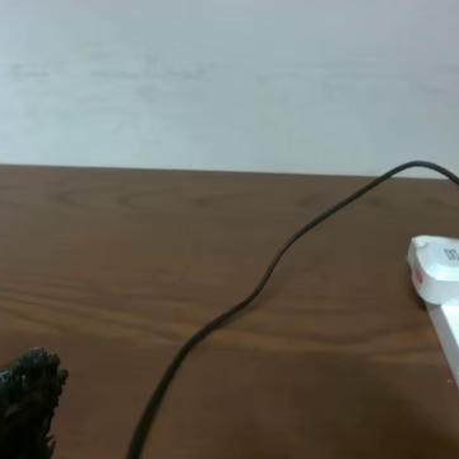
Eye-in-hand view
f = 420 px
(1) How much approach distance remains between the fingertips and the socket at pixel (x=458, y=274)?
(A) 11.9 in
(B) 18.0 in
(C) 27.3 in
(D) 7.9 in
Solution: D
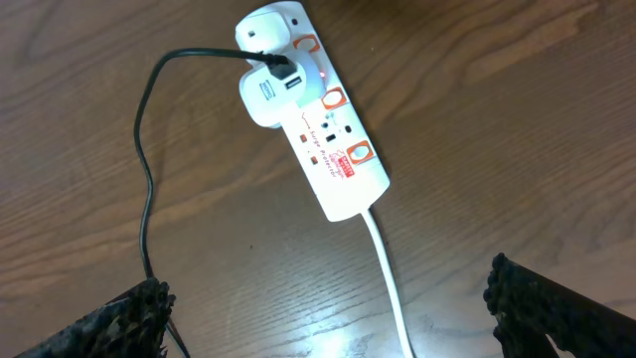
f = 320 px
(2) How much approach distance remains between the fingertips and the white adapter at pixel (x=264, y=94)?
(A) 3.3 in
(B) 5.0 in
(C) 11.5 in
(D) 7.6 in
Solution: D
